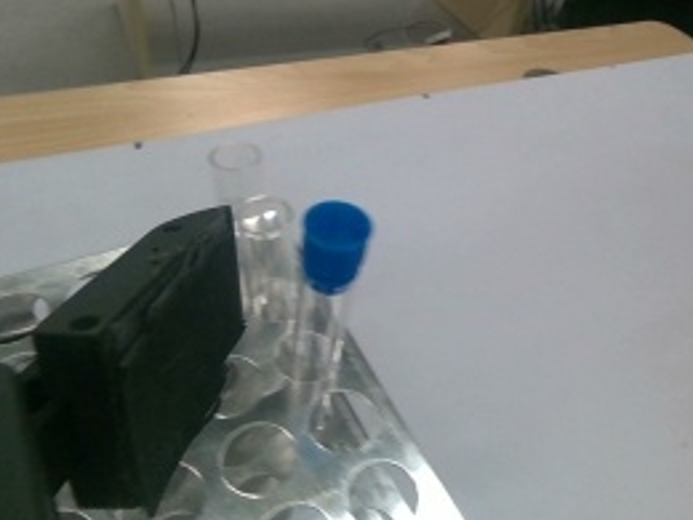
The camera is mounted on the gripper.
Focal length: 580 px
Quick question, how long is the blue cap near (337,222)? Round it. I make the blue cap near (337,222) about 2 cm.
